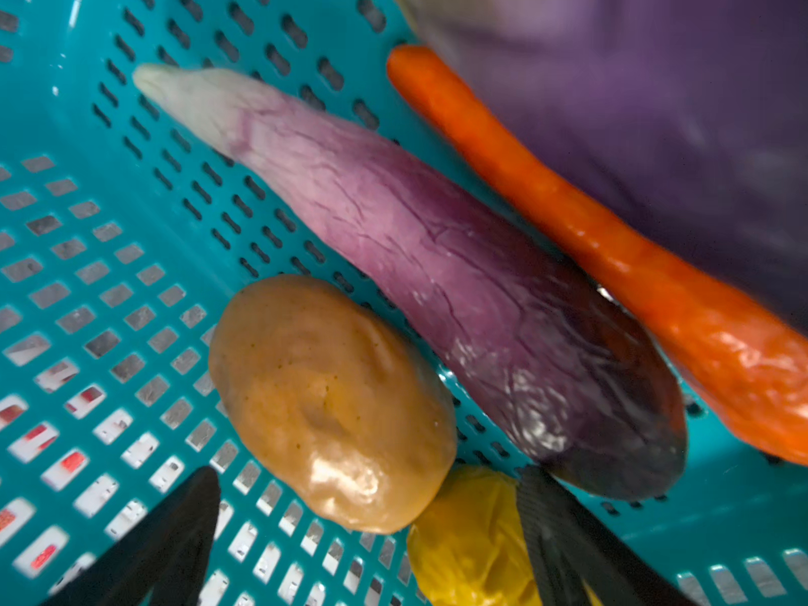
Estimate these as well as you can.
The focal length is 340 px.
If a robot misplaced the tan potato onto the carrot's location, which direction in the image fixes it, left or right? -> left
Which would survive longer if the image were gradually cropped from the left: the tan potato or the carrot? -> the carrot
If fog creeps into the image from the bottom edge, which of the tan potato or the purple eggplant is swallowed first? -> the tan potato
